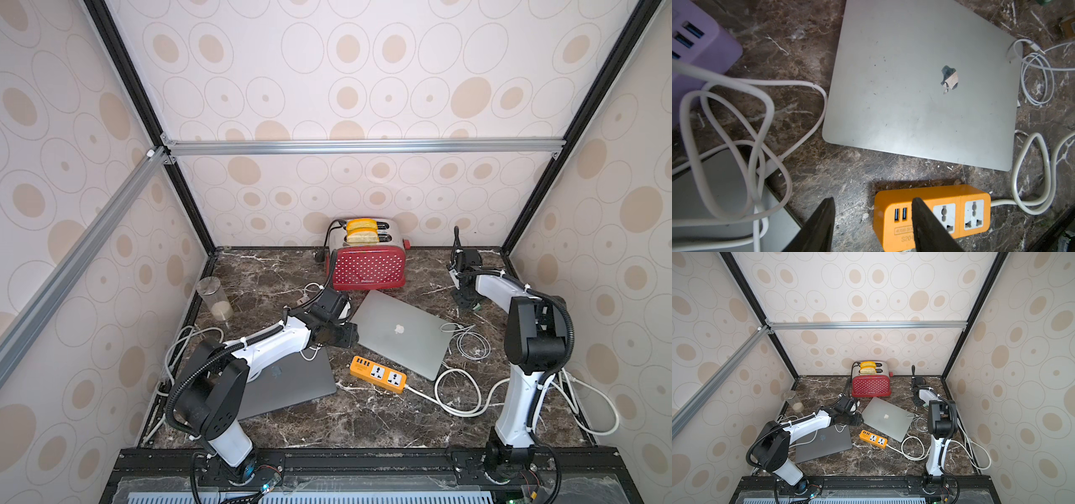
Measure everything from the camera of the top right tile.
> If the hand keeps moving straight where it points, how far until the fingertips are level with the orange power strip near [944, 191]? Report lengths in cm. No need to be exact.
Estimated 6 cm.
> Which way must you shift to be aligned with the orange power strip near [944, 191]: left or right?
Easy: right.
